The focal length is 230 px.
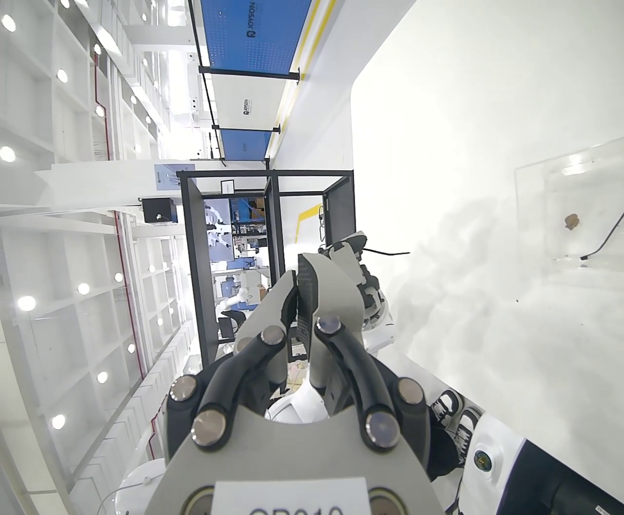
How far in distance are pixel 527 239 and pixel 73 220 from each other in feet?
14.035

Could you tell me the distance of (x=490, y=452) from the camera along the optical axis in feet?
1.517

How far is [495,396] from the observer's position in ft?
0.919

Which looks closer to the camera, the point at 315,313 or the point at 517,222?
the point at 315,313

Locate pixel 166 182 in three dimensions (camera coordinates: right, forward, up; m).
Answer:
(-1.766, 2.920, 0.830)

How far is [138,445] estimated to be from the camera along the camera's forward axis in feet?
10.224

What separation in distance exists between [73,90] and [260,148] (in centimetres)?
266.1

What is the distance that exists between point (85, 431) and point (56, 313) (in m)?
1.562

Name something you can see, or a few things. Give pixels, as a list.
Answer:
- short black strip (598, 249)
- tie (390, 252)
- small clear plastic plate (570, 210)

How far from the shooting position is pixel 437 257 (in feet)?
1.195

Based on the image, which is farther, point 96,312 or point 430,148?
point 96,312

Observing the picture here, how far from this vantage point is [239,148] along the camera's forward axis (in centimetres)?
375.1

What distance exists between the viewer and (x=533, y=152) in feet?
0.734

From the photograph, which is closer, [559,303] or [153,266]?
[559,303]

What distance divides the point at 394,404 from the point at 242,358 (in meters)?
0.048

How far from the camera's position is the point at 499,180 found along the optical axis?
26.2 cm

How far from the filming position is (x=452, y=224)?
1.091 ft

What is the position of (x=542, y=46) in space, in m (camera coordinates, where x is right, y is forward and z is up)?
(0.235, 0.197, 0.199)
